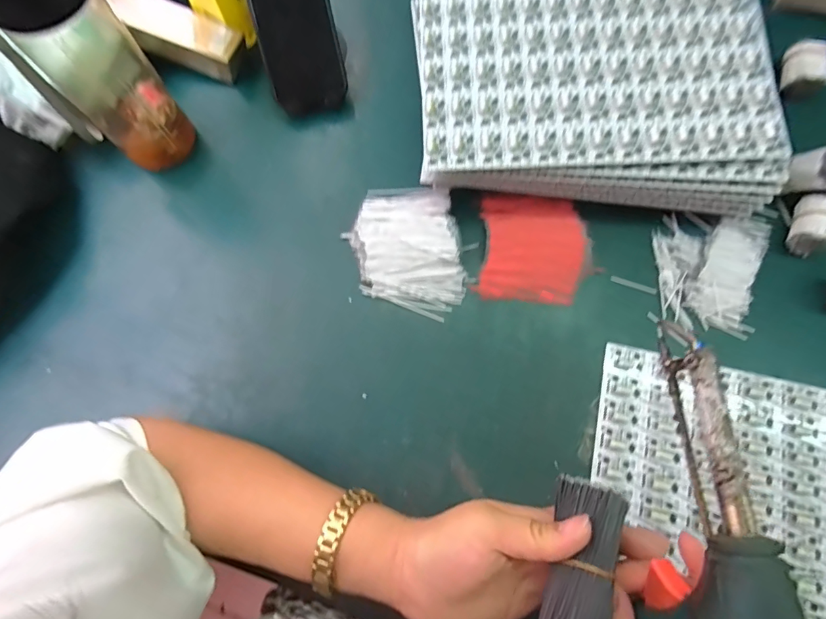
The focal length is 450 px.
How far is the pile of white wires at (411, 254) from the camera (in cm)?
41.0
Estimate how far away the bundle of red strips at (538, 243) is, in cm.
41.0
